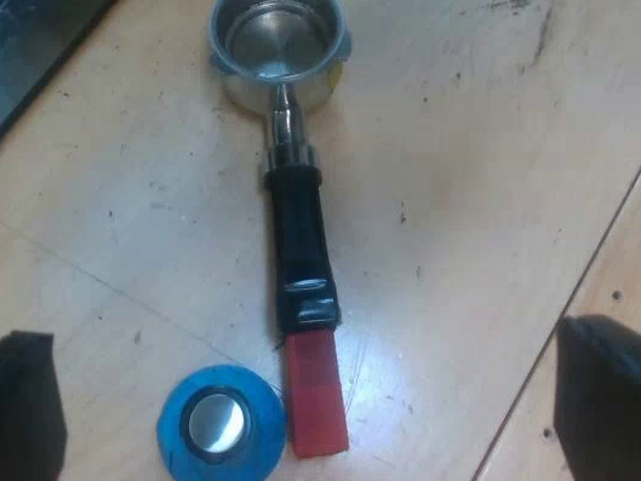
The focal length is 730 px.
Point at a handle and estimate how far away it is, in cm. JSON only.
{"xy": [305, 290], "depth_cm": 29.7}
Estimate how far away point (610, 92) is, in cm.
36.5
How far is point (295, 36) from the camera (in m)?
0.347
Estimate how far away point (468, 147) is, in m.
0.351
